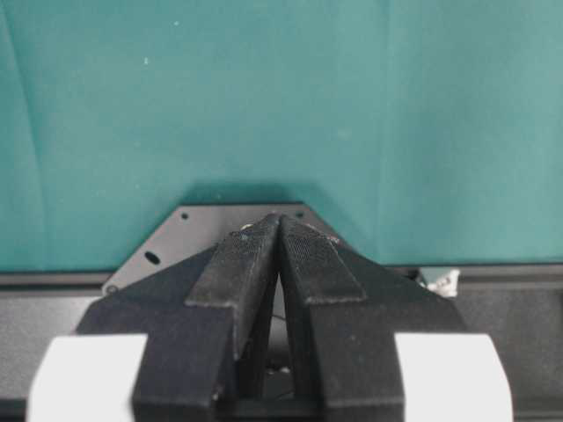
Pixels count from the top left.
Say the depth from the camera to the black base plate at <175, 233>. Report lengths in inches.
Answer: Looks like 15.6 inches.
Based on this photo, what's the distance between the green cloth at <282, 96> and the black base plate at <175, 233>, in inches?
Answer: Around 4.8 inches.
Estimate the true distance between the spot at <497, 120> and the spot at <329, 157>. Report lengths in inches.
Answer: Roughly 4.6 inches.
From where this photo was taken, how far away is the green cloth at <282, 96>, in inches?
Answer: About 14.9 inches from the camera.
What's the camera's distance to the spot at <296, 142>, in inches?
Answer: Approximately 15.3 inches.
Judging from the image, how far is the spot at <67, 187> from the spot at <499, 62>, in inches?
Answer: That's roughly 12.2 inches.
